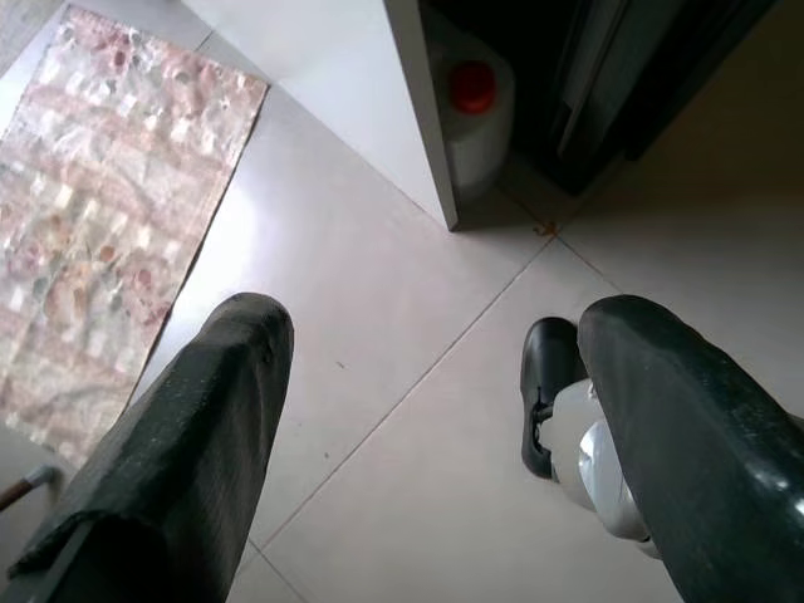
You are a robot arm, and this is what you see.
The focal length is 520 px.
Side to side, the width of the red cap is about 4.1 cm.
